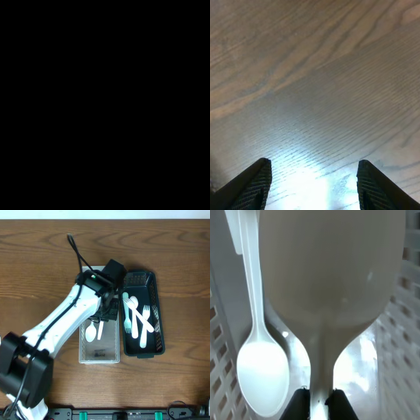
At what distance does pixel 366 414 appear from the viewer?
8.35 inches

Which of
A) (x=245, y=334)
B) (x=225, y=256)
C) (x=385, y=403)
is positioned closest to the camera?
(x=225, y=256)

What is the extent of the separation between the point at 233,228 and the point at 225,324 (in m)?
0.064

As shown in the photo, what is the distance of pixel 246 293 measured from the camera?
0.171m

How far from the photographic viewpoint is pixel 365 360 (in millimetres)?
192

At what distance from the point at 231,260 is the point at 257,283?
22 mm

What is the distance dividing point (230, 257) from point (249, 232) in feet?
0.074

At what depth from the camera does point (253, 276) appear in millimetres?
163

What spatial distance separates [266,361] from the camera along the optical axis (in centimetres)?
18.7

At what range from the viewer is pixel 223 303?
0.173m

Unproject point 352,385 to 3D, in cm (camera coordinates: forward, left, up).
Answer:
(20.1, -3.0, -5.6)

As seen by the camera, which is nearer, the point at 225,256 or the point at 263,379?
the point at 225,256

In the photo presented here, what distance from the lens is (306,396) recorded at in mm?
84

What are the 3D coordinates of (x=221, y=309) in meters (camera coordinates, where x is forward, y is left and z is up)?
(0.172, 0.063, 0.004)

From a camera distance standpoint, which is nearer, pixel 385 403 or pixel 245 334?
pixel 245 334

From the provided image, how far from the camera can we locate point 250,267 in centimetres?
16.1

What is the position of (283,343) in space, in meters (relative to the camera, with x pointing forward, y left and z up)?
(0.185, 0.023, -0.020)

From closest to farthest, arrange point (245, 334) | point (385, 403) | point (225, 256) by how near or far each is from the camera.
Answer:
point (225, 256)
point (245, 334)
point (385, 403)

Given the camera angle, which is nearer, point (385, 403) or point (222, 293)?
point (222, 293)

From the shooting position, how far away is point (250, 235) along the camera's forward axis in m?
0.153

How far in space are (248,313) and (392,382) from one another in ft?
0.384

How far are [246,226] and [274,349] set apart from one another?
85 millimetres

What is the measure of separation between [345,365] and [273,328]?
6.2cm
